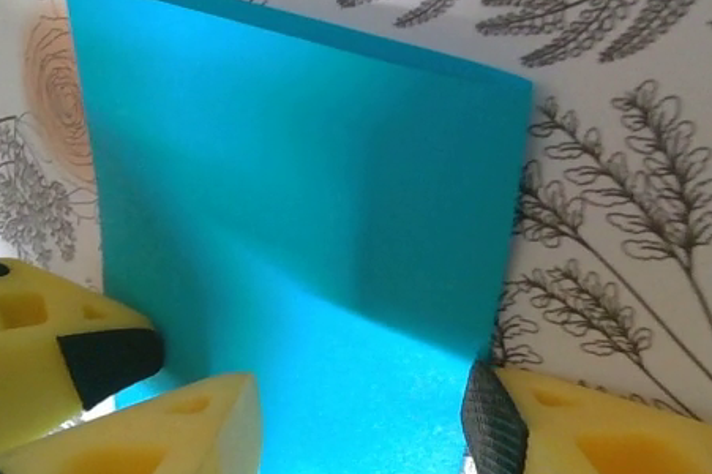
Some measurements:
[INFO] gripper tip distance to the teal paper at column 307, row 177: 36mm
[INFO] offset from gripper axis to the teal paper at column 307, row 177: 11mm left / 27mm up
